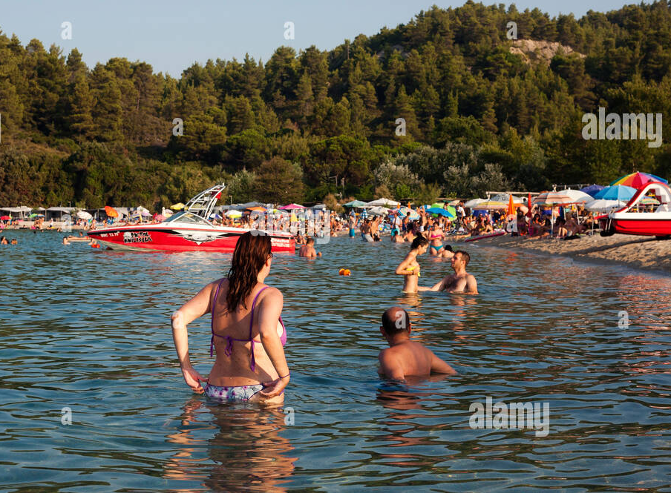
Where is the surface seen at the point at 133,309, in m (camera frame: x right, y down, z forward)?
(-4.04, 1.26, 16.22)

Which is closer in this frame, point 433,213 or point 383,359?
point 383,359

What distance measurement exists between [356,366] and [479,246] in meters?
35.9

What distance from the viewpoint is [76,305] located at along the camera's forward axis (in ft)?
55.1

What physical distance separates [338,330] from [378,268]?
15.3 meters

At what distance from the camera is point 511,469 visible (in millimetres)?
5946

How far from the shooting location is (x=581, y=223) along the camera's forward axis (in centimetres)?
4211

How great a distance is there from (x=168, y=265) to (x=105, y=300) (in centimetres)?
1185

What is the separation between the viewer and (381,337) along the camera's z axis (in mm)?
12828

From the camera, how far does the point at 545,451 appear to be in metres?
6.44

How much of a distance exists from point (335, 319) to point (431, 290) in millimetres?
4206

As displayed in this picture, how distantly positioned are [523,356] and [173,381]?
469cm

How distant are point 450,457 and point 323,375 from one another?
3509mm

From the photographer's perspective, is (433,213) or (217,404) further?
(433,213)

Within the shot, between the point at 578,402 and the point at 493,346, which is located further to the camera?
the point at 493,346

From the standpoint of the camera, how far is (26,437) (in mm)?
6639

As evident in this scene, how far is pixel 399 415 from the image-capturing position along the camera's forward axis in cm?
763

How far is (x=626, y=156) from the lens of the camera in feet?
267

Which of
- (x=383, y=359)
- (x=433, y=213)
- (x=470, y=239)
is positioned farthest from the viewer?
(x=433, y=213)

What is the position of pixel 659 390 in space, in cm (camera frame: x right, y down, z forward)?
(340, 152, 884)

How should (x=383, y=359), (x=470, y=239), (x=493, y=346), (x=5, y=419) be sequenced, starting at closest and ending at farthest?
(x=5, y=419) → (x=383, y=359) → (x=493, y=346) → (x=470, y=239)

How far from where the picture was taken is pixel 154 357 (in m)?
10.6

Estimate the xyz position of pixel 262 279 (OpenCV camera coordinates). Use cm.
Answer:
(-60, 27, 674)
